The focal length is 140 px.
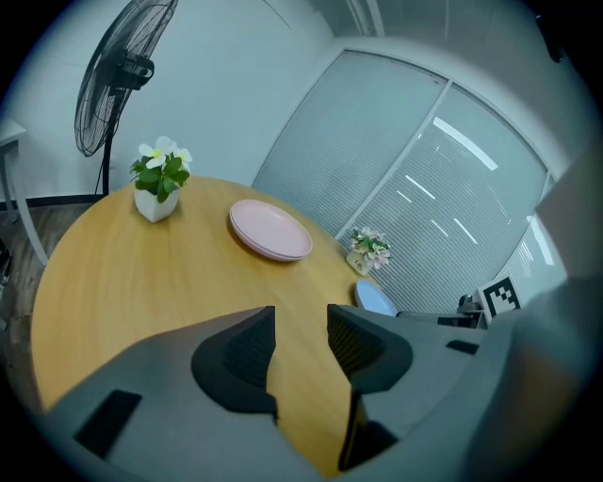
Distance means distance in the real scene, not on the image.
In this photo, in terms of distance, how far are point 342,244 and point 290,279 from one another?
2.673 ft

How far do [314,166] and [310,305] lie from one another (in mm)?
1126

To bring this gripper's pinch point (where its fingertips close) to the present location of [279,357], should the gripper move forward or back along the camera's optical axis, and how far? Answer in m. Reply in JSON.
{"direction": "forward", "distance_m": 0.062}

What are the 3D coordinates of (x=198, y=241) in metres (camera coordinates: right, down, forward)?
(-0.202, 0.004, 0.245)

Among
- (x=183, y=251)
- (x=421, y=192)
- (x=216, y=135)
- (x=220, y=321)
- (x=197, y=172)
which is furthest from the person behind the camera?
(x=197, y=172)

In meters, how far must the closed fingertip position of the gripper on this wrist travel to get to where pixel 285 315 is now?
0.16

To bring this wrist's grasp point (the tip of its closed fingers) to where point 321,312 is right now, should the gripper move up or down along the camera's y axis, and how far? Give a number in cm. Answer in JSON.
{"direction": "down", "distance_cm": 11.0}

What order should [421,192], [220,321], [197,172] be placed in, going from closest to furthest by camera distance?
[220,321] < [421,192] < [197,172]

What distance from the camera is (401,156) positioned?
2.547ft

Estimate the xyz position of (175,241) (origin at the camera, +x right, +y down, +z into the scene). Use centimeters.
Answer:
(-22.8, 0.3, 21.0)

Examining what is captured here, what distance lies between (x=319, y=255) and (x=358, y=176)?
767 mm

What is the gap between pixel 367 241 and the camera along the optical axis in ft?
1.86

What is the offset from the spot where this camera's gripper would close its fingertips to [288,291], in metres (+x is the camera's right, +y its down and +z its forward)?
(-0.034, 0.058, 0.183)

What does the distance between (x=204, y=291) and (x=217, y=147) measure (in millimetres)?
1354

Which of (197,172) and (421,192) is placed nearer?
(421,192)

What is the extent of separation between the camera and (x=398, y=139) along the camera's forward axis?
0.77 metres

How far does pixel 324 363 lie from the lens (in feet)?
0.65

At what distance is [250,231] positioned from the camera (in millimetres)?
365

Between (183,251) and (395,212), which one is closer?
(183,251)

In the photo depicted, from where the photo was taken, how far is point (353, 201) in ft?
3.24

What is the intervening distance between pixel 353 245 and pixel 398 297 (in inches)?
26.90

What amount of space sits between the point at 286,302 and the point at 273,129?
1.53 metres

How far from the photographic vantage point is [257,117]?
1.01 meters

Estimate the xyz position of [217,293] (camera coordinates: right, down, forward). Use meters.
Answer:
(-0.132, 0.085, 0.197)

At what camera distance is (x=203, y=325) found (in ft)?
0.19

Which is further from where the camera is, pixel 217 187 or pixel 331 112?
pixel 331 112

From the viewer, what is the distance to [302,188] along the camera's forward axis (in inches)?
46.68
